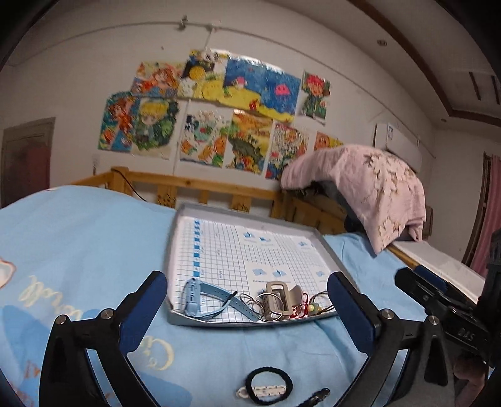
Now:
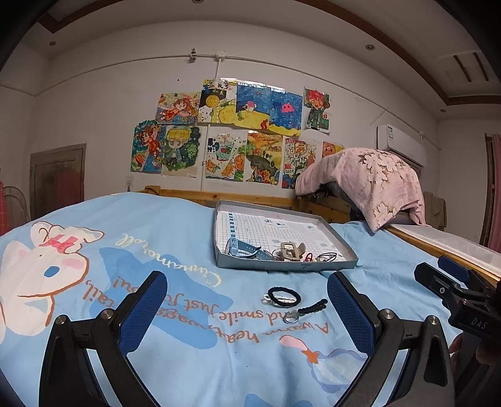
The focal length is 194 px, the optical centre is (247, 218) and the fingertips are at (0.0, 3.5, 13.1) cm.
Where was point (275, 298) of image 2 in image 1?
[255, 394]
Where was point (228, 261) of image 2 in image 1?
[184, 320]
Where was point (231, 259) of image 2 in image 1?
[189, 320]
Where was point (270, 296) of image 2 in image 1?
[248, 389]
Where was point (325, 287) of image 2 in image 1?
[326, 358]
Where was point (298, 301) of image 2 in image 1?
[289, 391]
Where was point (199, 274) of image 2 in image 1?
[137, 350]
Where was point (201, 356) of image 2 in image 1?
out of view
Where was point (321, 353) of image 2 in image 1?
out of view
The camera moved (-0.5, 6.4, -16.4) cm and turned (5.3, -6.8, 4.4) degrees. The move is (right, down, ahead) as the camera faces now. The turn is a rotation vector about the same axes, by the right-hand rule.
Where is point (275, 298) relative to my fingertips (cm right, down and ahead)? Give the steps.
Same point in image 1: (255, 394)
Lens distortion: too large to triangulate
Depth by eye ~ 27.6 cm
Right of the camera ~ 4.2 cm
Down from the camera ~ 12.2 cm
Offset = (right, down, depth) - fingertips = (4.2, 12.2, 27.6) - (0.0, 3.5, 13.1) = (4.2, 8.7, 14.5) cm
Between the fingers? no
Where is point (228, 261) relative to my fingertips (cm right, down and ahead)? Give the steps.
Same point in image 1: (184, 320)
Lens distortion: too large to triangulate
Depth by eye ~ 35.4 cm
Right of the camera ~ -3.6 cm
Down from the camera ~ 8.0 cm
Offset = (right, down, depth) - fingertips = (-3.6, 8.0, 35.4) - (0.0, 3.5, 13.1) = (-3.6, 4.5, 22.3) cm
Between the fingers? no
